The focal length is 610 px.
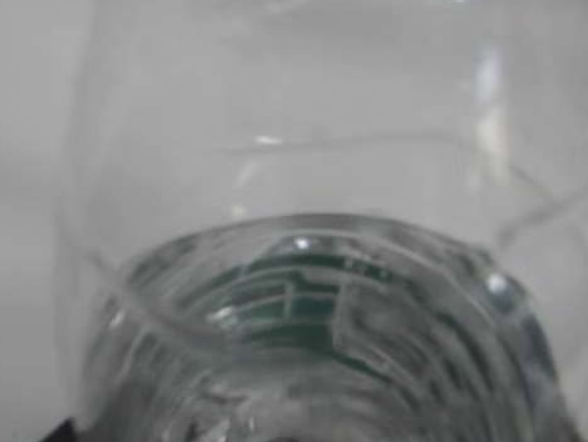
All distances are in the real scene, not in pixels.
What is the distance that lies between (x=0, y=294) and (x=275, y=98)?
0.17 meters

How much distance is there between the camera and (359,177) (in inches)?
10.51

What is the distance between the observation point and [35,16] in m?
0.38

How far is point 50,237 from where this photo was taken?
0.23 meters

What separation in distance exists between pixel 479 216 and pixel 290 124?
10.0cm

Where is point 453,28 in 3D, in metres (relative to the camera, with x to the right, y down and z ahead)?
(0.102, -0.124, 0.398)

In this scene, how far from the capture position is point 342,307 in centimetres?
18.2

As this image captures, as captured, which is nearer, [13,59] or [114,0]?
[13,59]

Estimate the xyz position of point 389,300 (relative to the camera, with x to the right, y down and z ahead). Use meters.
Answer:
(0.029, 0.024, 0.187)

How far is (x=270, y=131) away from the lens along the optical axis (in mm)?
293

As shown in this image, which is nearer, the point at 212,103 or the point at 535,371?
the point at 535,371

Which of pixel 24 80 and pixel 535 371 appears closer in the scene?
pixel 535 371

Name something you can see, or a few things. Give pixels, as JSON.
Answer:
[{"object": "clear ribbed wall", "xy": [342, 348]}]

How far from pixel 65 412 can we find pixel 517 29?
355 mm

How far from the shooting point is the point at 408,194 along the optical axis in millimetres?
262

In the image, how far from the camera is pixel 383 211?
0.25m

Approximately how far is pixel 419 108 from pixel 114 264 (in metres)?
0.18

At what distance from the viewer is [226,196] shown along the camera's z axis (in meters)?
0.25
